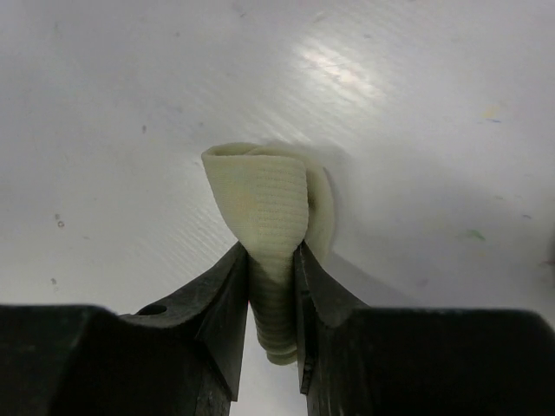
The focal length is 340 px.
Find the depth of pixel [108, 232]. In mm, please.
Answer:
Measured from the camera, pixel [108, 232] is 197 mm away.
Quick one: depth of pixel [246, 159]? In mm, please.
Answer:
Along the camera's viewing axis, pixel [246, 159] is 122 mm out.
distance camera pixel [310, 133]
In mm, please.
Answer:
The range from the camera to pixel [310, 133] is 158 mm.
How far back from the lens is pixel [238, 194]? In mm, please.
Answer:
Measured from the camera, pixel [238, 194] is 124 mm away.
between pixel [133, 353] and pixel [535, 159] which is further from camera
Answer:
Depth comparison of pixel [133, 353] and pixel [535, 159]: the farther is pixel [535, 159].
